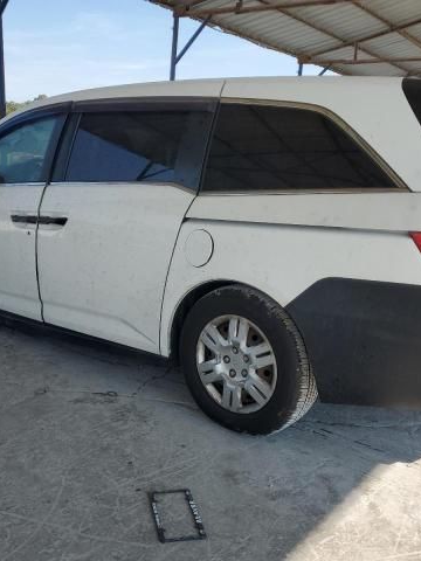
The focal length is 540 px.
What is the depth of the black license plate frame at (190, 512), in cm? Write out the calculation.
Edges: (170, 489), (183, 541)
Physical span: about 21.6 cm
Apparent span = sqrt((183 - 170)^2 + (541 - 489)^2) = 54 px
Distance from the camera = focal length * physical span / apparent span = 540 * 21.6 / 54 = 216.0 cm
